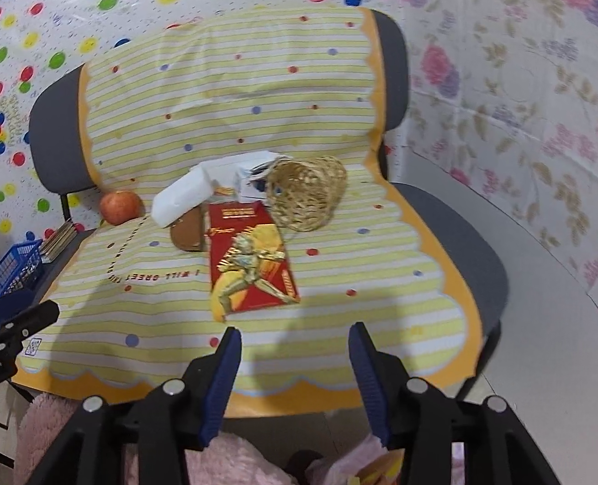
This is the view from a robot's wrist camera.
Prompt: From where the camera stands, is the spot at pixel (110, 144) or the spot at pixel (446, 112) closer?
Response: The spot at pixel (110, 144).

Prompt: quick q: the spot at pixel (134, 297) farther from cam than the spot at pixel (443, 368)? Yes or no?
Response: Yes.

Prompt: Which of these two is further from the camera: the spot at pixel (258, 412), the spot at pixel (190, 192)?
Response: The spot at pixel (190, 192).

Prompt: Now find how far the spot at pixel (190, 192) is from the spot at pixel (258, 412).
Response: 0.312 m.

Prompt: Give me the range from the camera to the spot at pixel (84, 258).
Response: 0.383 m.

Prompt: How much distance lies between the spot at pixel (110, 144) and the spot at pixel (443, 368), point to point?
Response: 0.620 m.

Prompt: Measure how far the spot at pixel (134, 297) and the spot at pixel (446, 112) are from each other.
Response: 0.742 m.

